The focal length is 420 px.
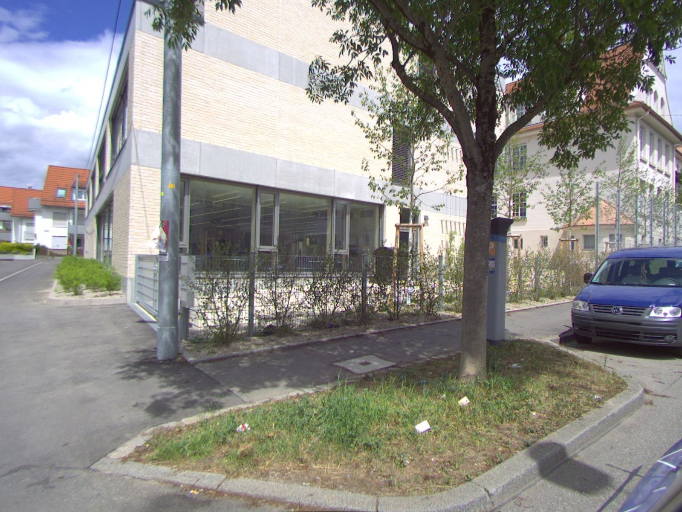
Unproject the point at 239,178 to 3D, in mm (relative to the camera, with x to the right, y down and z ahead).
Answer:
(-3224, -2364, 13380)

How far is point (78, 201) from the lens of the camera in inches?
1970

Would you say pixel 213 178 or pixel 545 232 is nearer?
pixel 213 178

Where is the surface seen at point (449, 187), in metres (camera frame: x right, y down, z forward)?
(5.35, -3.25, 20.87)

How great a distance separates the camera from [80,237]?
50.8m

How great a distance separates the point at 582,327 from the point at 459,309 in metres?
2.74

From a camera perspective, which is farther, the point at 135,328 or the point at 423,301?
the point at 423,301

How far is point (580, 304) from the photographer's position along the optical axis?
7803 mm

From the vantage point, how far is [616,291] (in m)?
7.39

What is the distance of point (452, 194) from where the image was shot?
2096 centimetres

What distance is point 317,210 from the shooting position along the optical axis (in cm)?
2133

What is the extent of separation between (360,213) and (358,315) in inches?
469

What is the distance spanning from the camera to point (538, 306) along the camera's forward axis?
1152cm

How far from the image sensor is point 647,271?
9.40 meters

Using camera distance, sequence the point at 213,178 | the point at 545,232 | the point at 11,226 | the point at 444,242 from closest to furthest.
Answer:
the point at 213,178 < the point at 444,242 < the point at 545,232 < the point at 11,226

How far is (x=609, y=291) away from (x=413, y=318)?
344 centimetres

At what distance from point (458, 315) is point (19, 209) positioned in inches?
2798

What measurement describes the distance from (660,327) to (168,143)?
25.2 ft

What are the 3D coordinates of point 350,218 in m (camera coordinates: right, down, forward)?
(0.36, -1.46, 16.83)

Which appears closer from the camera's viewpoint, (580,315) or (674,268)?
(580,315)

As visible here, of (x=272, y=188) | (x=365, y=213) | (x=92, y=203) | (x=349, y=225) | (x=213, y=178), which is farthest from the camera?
(x=92, y=203)

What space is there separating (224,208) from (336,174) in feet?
22.0

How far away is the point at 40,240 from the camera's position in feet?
159
